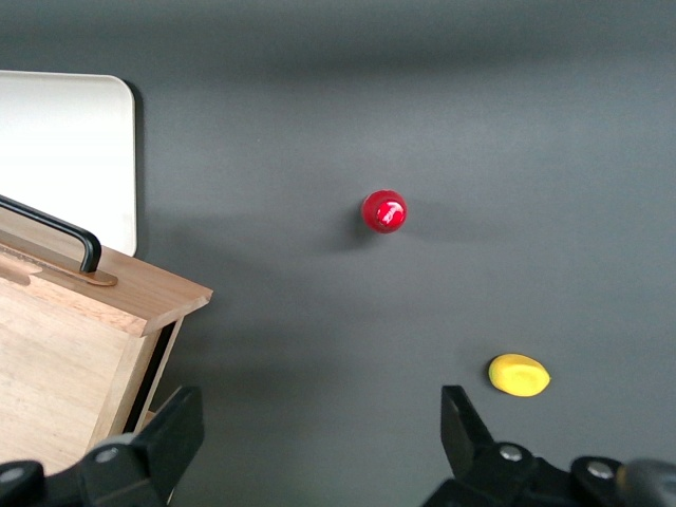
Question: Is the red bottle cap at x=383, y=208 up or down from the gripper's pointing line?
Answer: Move up.

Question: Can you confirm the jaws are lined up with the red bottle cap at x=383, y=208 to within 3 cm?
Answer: No

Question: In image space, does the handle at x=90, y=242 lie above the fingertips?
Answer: Yes.

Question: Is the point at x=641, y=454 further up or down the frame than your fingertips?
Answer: The point at x=641, y=454 is further down in the frame.

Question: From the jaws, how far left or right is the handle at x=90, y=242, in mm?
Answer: Probably 197 mm left.

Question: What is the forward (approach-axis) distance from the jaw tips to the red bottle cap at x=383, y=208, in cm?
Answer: The red bottle cap at x=383, y=208: 27 cm.

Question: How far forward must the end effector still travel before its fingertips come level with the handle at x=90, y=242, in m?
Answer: Looks like 0.18 m.

